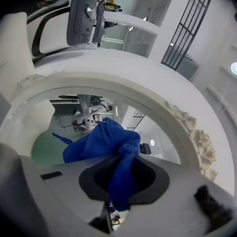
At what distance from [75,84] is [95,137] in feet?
0.600

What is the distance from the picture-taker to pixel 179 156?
130 mm

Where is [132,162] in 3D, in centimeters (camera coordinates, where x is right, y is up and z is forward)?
(1.8, -6.0, 8.5)

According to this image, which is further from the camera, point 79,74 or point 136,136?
point 79,74

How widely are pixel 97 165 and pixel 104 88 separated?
0.648 ft

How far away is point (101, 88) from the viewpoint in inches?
7.99

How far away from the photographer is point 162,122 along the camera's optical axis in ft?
0.584

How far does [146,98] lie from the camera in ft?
0.588

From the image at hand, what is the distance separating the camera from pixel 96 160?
7.8 cm

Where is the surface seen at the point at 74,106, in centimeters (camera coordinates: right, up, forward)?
(-53.0, 14.1, 78.3)

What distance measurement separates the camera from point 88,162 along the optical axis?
0.070 m

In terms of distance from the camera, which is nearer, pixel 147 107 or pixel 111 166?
pixel 111 166

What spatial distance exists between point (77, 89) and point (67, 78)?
0.046 meters

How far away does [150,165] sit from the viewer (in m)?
0.062

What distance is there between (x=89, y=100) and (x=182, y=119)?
1.064 metres

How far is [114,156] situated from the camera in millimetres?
93

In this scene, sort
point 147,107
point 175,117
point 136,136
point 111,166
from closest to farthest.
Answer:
point 111,166 < point 136,136 < point 175,117 < point 147,107
